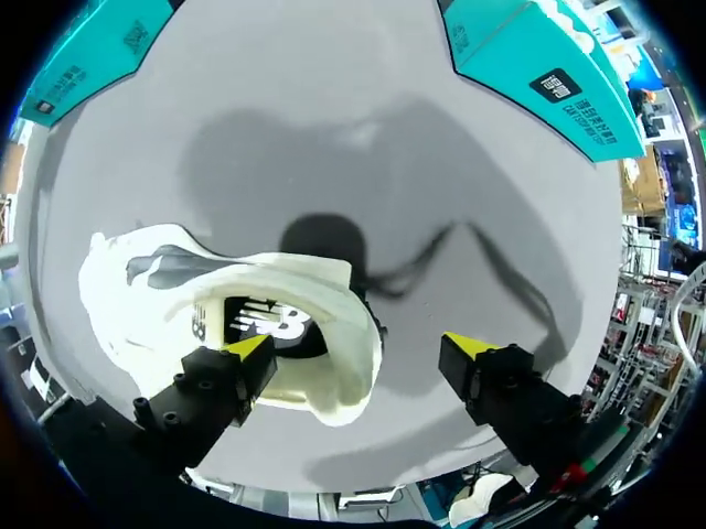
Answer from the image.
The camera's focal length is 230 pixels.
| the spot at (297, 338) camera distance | 7.0 inches. |
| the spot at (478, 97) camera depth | 7.7 inches. |
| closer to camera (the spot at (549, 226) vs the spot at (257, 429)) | The spot at (257, 429). |
